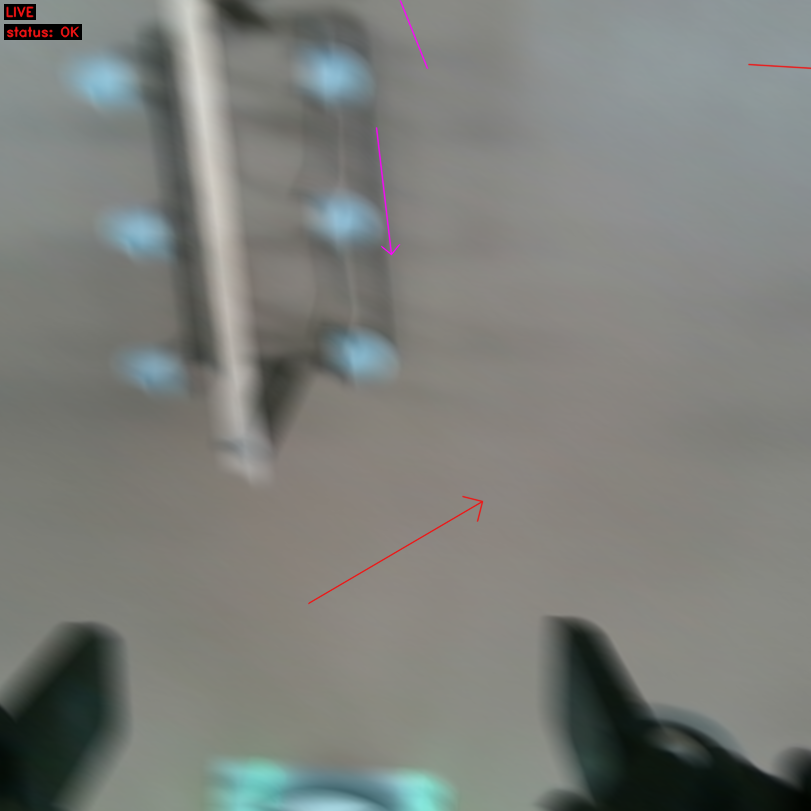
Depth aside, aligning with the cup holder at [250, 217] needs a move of eighty-four millimetres to the left and one hundred twenty-six millimetres up.
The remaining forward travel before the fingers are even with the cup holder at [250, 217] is three hundred sixty-four millimetres.
